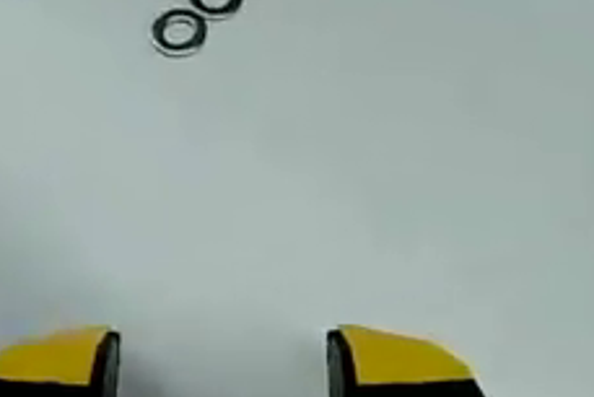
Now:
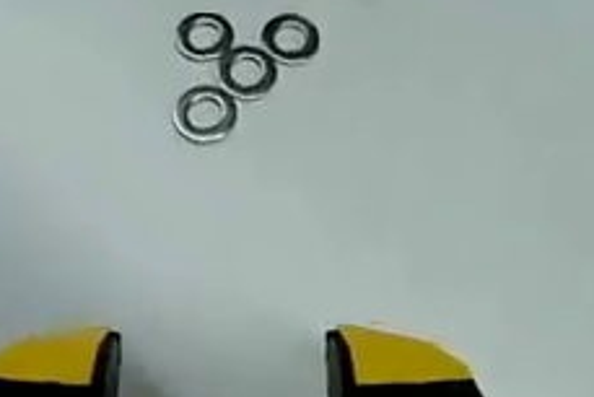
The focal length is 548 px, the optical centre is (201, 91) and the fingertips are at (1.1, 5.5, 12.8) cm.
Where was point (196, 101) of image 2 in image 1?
[170, 22]
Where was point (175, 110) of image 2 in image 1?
[150, 31]
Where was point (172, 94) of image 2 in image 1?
[148, 19]
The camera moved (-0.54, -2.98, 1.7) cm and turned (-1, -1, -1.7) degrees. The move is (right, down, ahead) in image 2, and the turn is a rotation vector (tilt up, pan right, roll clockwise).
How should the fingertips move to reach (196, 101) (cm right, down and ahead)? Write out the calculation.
In image 1: (170, 22)
Lens distortion: small
Without the rotation = (170, 22) rotated by (1, 1, 1.7) degrees = (182, 12)
Shift in y = 12 − 101 = -89 px
Pixels from centre = 12 − 91 = -79 px
Depth = (focal length × move down − pixels from centre × move ahead) / shift = (548 × (-2.98) − (-79) × 1.7) / (-89) = (-1633.04 − (-134.3)) / (-89) = -1498.74 / (-89) = 16.8 cm
Right of the camera = (x − centre x) × depth / focal length = (196 − 201) × 16.8 / 548 = -0.2 cm
Down from the camera = (y − centre y) × depth / focal length = (101 − 91) × 16.8 / 548 = 0.3 cm
Offset = (right, down, depth) − fingertips = (-0.2, 0.3, 16.8) − (1.1, 5.5, 12.8) = (-1.3, -5.2, 4.0) cm
If I closed now, would that point be between the fingertips? no
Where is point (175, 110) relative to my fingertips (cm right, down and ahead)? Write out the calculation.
In image 1: (150, 31)
Lens distortion: small
Without the rotation = (150, 31) rotated by (1, 1, 1.7) degrees = (161, 20)
Shift in y = 20 − 110 = -90 px
Pixels from centre = 20 − 91 = -71 px
Depth = (focal length × move down − pixels from centre × move ahead) / shift = (548 × (-2.98) − (-71) × 1.7) / (-90) = (-1633.04 − (-120.7)) / (-90) = -1512.34 / (-90) = 16.8 cm
Right of the camera = (x − centre x) × depth / focal length = (175 − 201) × 16.8 / 548 = -0.8 cm
Down from the camera = (y − centre y) × depth / focal length = (110 − 91) × 16.8 / 548 = 0.6 cm
Offset = (right, down, depth) − fingertips = (-0.8, 0.6, 16.8) − (1.1, 5.5, 12.8) = (-1.9, -4.9, 4.0) cm
If I closed now, would that point be between the fingertips? no
